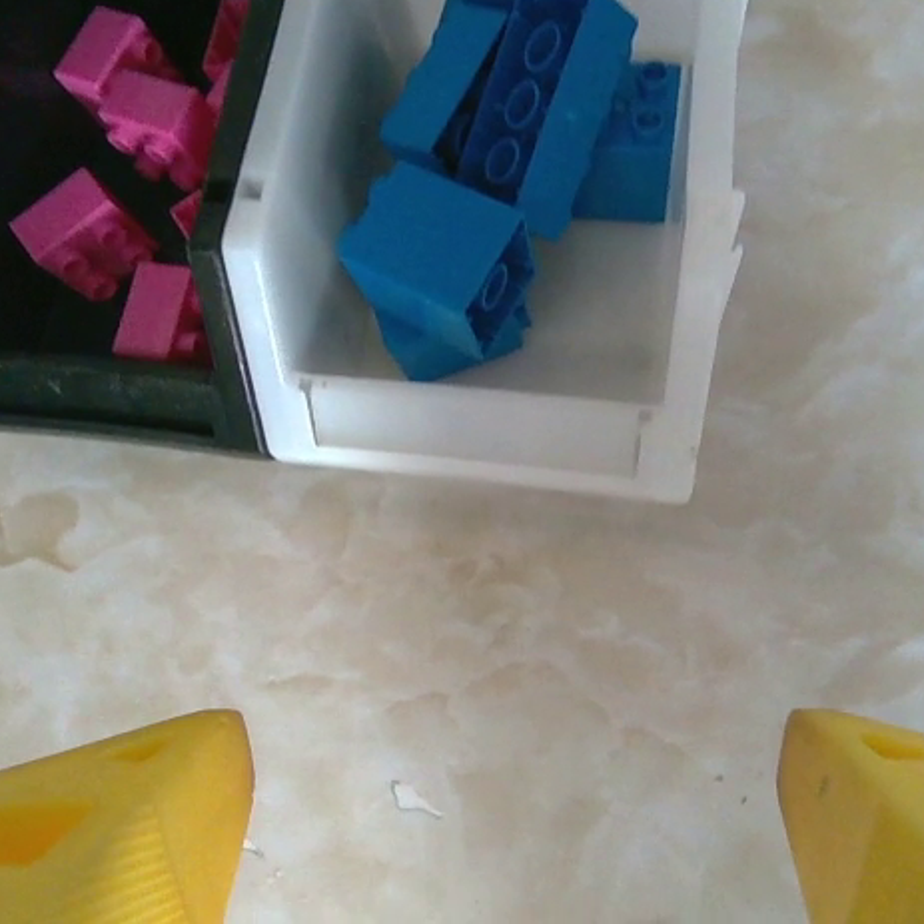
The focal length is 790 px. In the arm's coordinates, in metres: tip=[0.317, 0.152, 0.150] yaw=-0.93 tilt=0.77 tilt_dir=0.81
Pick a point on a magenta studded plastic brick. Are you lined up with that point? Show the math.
Magenta studded plastic brick: pixel (74, 234)
Where the gripper would land if lowered vertically: (592, 719)
Offset right in the picture ≈ -0.161 m
Offset up in the picture ≈ 0.151 m
Picture right, in the arm's axes = (cos(yaw), sin(yaw)) = (cos(-0.93), sin(-0.93)) = (0.598, -0.802)
Picture up, in the arm's axes = (-sin(yaw), cos(yaw)) = (0.802, 0.598)
Move = offset right × picture right + offset up × picture up = -0.161 × (0.598, -0.802) + 0.151 × (0.802, 0.598) = (0.025, 0.219) m
Target = tip + move = (0.317, 0.152) + (0.025, 0.219) = (0.342, 0.371) m
Length of the move = √(0.025² + 0.219²) = 0.220 m
Lined up (within 0.02 m)? 0.220 ≥ 0.02, so no
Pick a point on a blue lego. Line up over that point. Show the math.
Blue lego: pixel (627, 180)
Where the gripper would land if lowered vertically: (592, 719)
Offset right in the picture ≈ 0.018 m
Offset up in the picture ≈ 0.158 m
Picture right, in the arm's axes = (cos(yaw), sin(yaw)) = (cos(-0.93), sin(-0.93)) = (0.598, -0.802)
Picture up, in the arm's axes = (-sin(yaw), cos(yaw)) = (0.802, 0.598)
Move = offset right × picture right + offset up × picture up = 0.018 × (0.598, -0.802) + 0.158 × (0.802, 0.598) = (0.137, 0.080) m
Target = tip + move = (0.317, 0.152) + (0.137, 0.080) = (0.454, 0.232) m
Length of the move = √(0.137² + 0.080²) = 0.159 m
Lined up before the move (within 0.02 m)? 0.159 ≥ 0.02, so no
